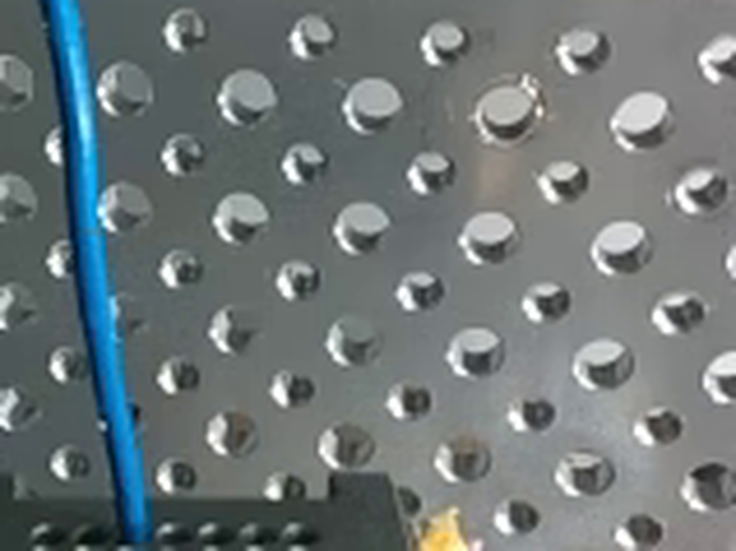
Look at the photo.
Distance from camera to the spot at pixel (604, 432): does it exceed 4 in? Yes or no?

Yes.

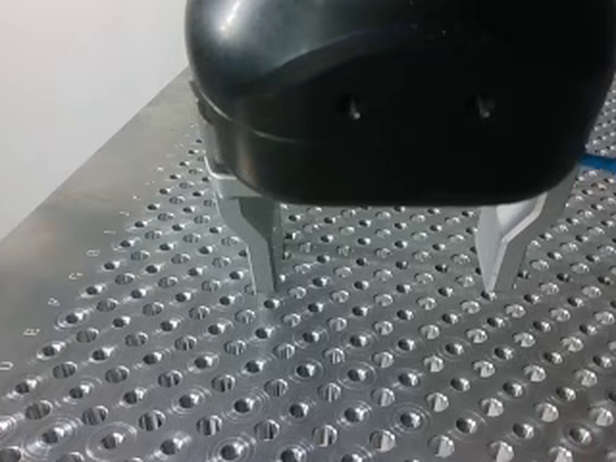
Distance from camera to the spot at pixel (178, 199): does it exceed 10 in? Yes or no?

Yes.

